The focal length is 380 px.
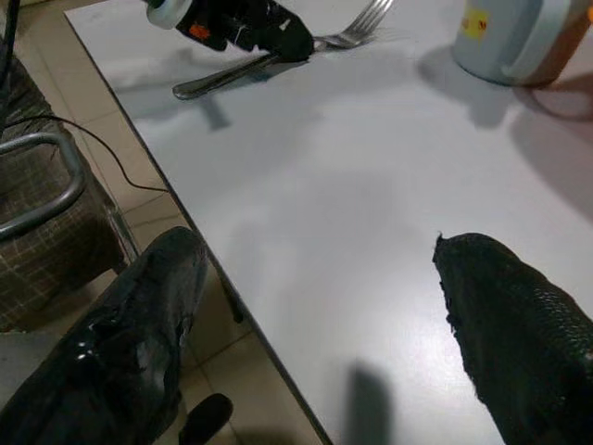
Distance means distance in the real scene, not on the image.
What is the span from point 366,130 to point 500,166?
75 millimetres

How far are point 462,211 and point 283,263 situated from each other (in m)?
0.091

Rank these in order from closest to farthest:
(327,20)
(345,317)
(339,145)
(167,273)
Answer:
(167,273) → (345,317) → (339,145) → (327,20)

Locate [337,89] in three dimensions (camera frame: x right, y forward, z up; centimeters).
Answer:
(2.7, 24.7, 8.7)

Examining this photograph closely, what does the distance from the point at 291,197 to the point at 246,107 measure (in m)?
0.082

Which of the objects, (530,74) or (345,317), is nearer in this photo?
(345,317)

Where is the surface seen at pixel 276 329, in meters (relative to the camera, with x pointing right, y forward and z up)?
(-0.008, 0.156, -0.045)

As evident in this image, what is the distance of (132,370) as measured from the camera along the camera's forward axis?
61 mm

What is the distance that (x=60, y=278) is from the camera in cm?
55.8

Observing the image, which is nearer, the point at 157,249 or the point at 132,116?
the point at 157,249

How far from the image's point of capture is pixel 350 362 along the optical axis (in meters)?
0.146

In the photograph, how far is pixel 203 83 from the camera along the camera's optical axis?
0.259 meters

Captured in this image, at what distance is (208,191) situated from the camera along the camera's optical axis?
20.3cm

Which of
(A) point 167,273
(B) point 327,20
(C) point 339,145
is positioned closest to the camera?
(A) point 167,273

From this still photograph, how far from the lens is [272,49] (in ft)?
0.856

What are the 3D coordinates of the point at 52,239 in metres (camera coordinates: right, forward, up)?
(-0.338, 0.518, -0.025)

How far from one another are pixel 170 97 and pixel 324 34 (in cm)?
12.9

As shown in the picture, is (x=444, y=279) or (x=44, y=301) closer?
(x=444, y=279)

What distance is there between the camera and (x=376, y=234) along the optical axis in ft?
0.589

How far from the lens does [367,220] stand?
0.605 feet

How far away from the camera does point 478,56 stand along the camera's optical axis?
247mm

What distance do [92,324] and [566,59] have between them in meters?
0.281

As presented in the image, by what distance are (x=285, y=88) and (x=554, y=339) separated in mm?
225
